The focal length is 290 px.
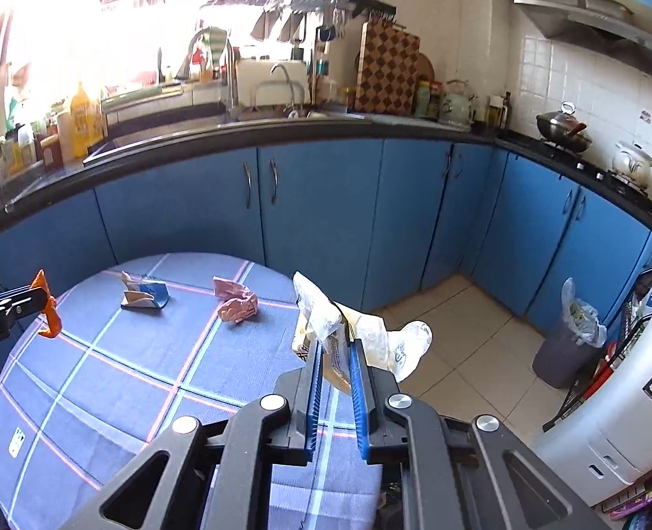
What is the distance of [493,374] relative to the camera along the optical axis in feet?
3.076

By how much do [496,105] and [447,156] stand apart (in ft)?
2.496

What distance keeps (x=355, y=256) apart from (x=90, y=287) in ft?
2.527

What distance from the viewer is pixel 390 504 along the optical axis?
0.352 m

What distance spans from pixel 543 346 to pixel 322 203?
3.529 feet

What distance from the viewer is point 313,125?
24.70 inches

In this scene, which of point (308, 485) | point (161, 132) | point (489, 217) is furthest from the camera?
point (489, 217)

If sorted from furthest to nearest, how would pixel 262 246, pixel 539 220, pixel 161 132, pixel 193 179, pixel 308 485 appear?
pixel 539 220 → pixel 161 132 → pixel 262 246 → pixel 193 179 → pixel 308 485

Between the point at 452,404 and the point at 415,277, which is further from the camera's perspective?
the point at 415,277

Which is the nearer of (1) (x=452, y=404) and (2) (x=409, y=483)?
(2) (x=409, y=483)

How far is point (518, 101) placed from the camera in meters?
1.226

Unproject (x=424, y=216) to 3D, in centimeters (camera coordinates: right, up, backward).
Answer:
(37.9, 19.1, -104.2)

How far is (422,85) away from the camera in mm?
1259

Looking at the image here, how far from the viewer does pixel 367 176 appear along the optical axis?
791 millimetres

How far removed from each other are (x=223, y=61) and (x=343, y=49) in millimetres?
549

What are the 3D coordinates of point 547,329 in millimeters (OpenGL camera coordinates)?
(1063, -300, -1034)

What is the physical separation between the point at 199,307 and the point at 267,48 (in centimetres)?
107.2

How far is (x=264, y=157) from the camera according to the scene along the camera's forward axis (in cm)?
60.2

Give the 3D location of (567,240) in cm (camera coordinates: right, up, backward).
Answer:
(100.9, 11.7, -87.2)

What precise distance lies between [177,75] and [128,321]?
0.689 metres

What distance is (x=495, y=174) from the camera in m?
1.106

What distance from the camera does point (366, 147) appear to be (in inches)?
28.96

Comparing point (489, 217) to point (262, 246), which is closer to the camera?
point (262, 246)
